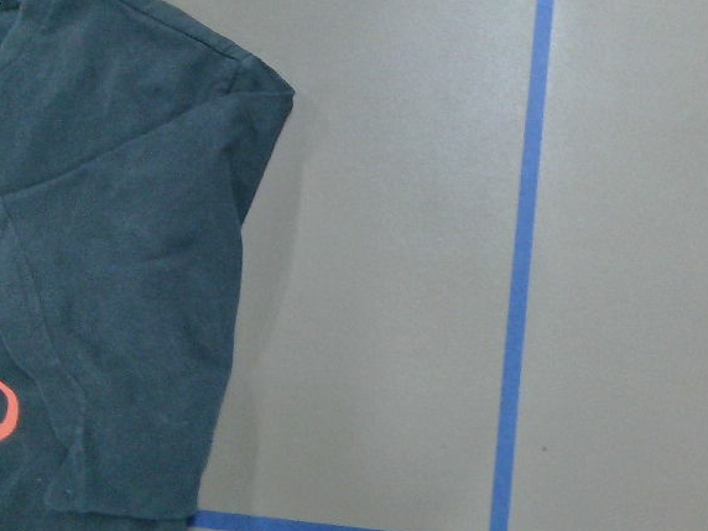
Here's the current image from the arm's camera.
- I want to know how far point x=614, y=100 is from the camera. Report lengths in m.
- 0.33 m.
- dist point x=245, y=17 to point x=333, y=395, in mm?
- 231 mm.
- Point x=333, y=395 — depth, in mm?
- 316 mm.
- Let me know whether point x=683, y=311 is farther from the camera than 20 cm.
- Yep.
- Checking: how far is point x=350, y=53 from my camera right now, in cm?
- 34 cm.
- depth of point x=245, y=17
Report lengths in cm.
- 35 cm.
